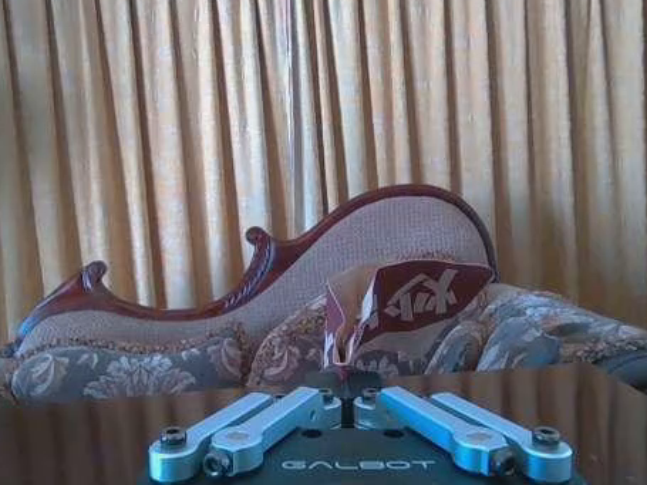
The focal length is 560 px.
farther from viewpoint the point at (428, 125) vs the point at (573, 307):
The point at (428, 125).
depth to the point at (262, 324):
6 ft.
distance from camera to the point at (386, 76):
8 ft.
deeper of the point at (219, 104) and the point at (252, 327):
The point at (219, 104).
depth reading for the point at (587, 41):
8 ft.
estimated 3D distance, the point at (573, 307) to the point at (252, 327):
3 ft.
